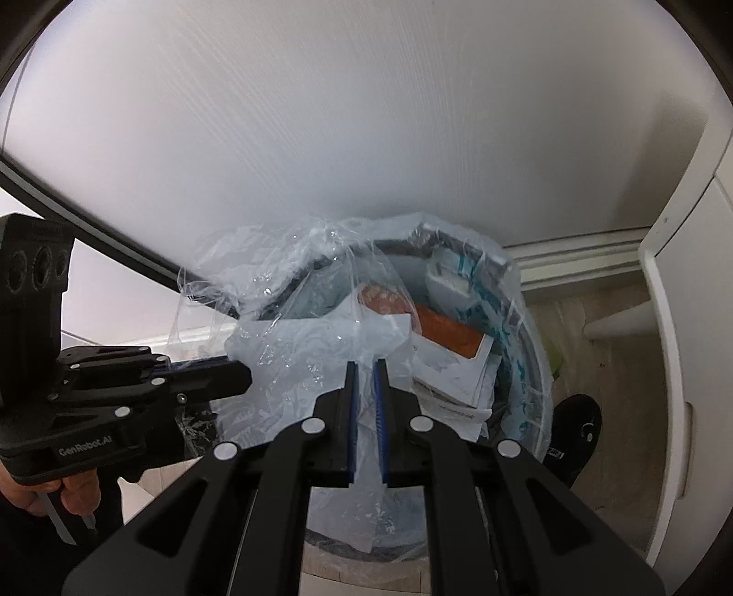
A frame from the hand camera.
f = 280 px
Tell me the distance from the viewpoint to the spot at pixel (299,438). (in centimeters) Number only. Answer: 7.1
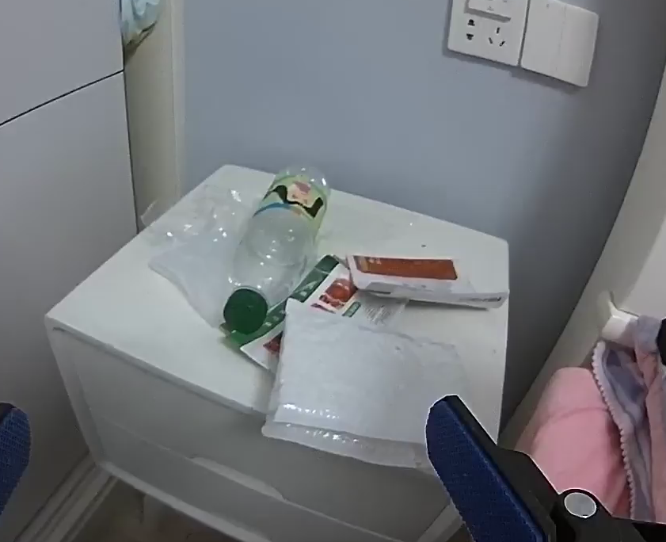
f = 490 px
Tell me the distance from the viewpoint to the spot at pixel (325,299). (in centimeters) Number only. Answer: 44.3
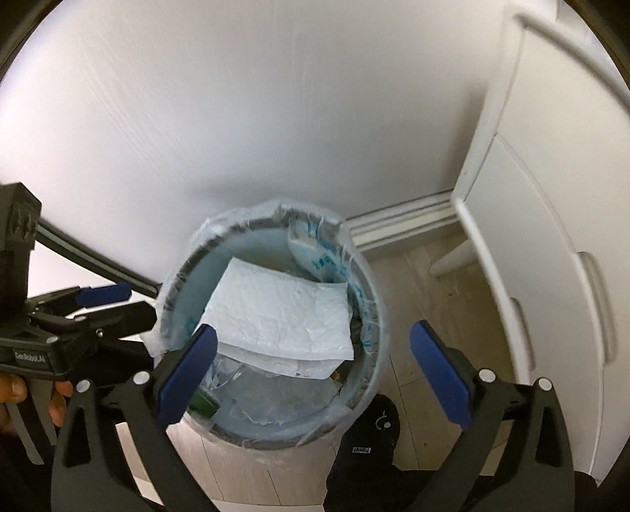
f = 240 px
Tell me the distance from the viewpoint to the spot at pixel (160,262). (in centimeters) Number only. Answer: 45.7
